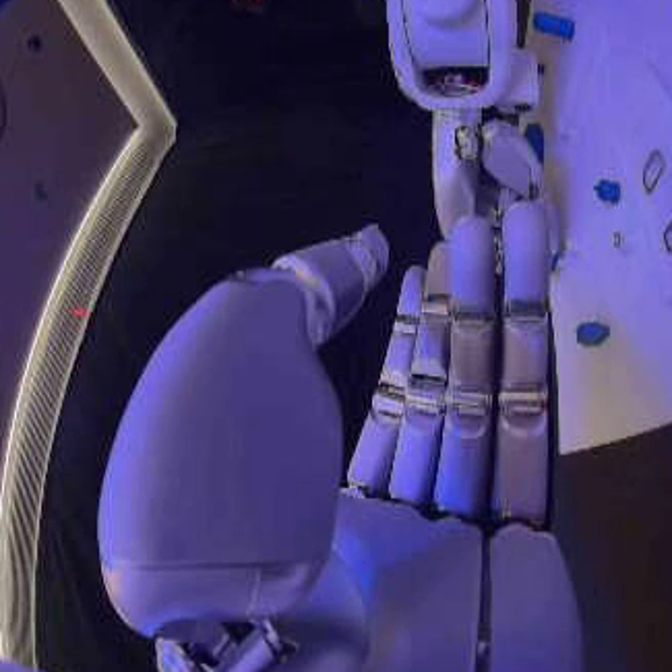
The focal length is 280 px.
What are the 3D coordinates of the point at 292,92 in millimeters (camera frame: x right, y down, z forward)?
(-183, -824, 1007)

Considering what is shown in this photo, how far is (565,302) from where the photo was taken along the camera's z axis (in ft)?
0.742

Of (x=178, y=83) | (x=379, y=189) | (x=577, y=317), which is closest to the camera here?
(x=577, y=317)

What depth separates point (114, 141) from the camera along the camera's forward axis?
1.011 meters

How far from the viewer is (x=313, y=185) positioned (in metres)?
0.838

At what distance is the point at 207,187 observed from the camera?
999 mm

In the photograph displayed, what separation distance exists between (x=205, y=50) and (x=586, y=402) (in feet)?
5.027

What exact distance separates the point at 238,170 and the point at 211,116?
0.472 metres

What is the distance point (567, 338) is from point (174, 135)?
173.7 cm

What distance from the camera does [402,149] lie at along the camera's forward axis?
78.2 cm

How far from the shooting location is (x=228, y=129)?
1068 millimetres

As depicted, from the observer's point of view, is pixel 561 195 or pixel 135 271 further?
pixel 135 271

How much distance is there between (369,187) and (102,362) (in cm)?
121.0

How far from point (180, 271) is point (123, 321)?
358mm

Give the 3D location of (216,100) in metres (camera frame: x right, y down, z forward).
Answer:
(-0.583, -0.917, 1.108)

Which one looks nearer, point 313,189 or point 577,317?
point 577,317

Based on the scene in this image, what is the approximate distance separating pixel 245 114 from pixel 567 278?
4.214 feet

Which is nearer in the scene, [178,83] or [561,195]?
[561,195]

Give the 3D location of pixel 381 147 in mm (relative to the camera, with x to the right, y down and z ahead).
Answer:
(144, -475, 804)

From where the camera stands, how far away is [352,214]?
772mm

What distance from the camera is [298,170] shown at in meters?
0.872

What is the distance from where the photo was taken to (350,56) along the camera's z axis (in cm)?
87.0

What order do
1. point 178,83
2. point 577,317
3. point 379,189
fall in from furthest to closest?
point 178,83 > point 379,189 > point 577,317
